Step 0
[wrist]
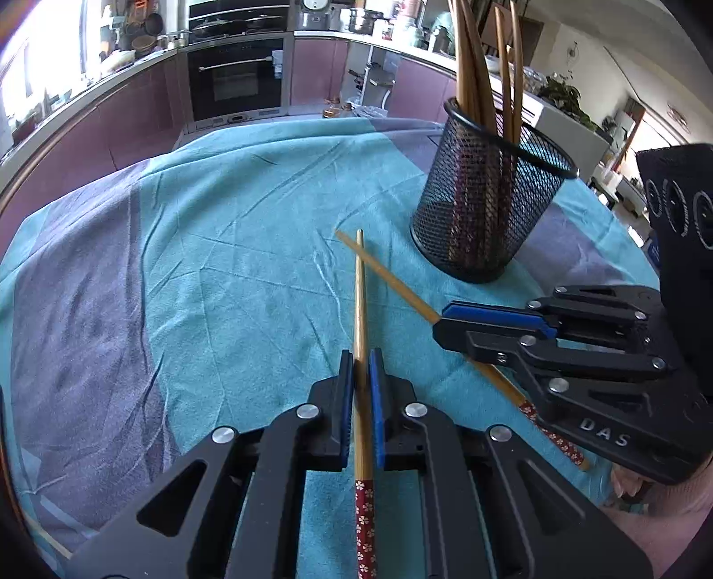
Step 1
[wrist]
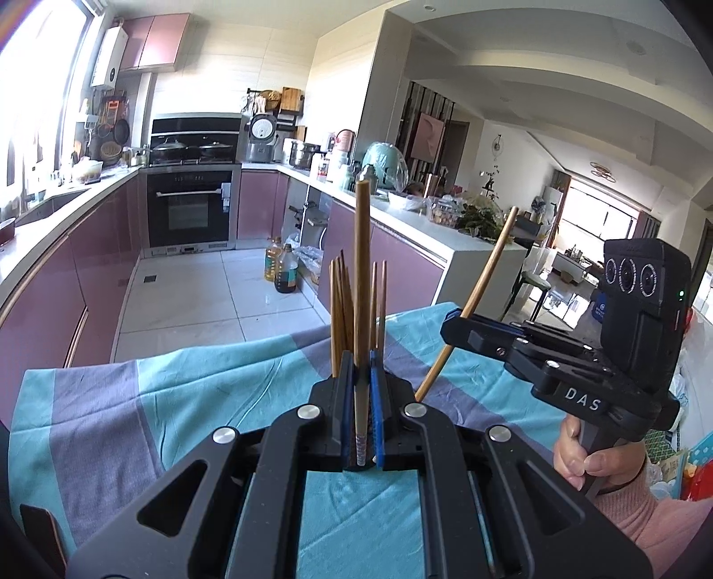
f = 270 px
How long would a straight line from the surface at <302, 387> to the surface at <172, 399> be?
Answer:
178 millimetres
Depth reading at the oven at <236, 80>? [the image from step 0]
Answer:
1538 millimetres
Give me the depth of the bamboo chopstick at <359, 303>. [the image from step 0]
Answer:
145 millimetres
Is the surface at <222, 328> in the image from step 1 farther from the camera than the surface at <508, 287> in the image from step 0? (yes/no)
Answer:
Yes
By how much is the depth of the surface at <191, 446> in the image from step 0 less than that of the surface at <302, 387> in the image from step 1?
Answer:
260 millimetres
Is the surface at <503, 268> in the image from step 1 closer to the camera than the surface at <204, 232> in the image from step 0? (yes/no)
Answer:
No
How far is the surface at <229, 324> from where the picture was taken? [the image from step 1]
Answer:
1490 millimetres
